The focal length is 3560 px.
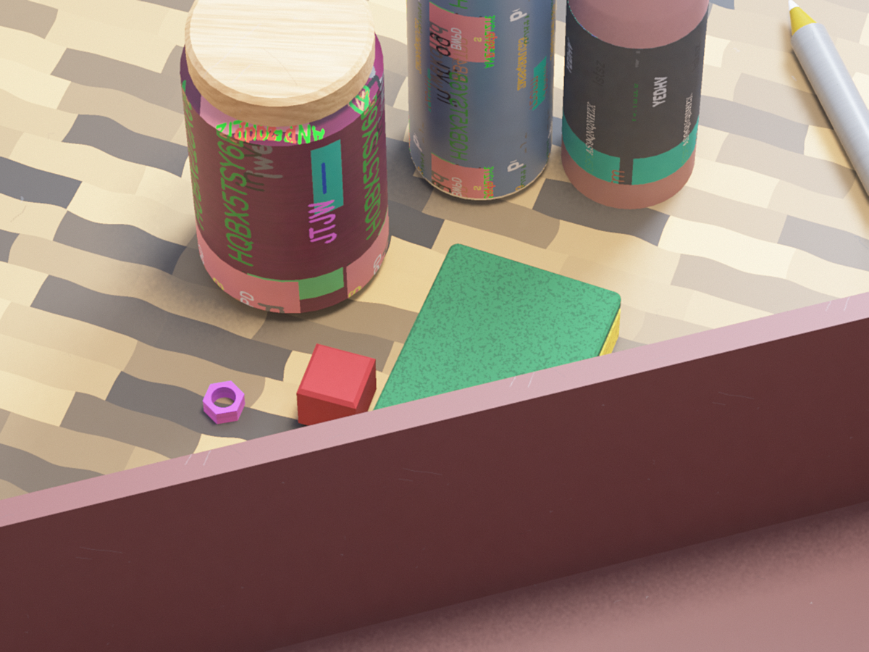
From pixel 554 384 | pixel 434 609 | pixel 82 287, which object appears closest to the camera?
pixel 554 384

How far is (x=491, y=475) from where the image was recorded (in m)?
1.154

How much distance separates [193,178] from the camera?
125.3 centimetres

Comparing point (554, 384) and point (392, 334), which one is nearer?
point (554, 384)

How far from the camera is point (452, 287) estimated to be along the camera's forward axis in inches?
49.73

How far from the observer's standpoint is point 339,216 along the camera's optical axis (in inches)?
48.88

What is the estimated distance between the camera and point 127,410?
1.265 m

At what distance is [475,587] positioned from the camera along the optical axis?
1210 millimetres

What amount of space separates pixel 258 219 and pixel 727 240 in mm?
182

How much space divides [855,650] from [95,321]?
29.9cm

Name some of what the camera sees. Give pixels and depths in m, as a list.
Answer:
- cube (335,385): 1.244 m
- nut (220,393): 1.265 m

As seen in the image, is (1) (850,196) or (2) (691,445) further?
(1) (850,196)

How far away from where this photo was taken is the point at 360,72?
3.924 feet

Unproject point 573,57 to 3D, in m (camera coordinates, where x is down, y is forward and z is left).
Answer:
(-0.095, 1.261, -0.049)

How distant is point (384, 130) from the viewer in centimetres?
124.4

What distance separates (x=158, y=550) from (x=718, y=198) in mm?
290

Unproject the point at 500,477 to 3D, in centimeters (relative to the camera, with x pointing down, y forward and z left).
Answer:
(4.9, 115.6, -2.1)

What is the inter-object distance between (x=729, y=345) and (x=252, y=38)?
19.7 cm
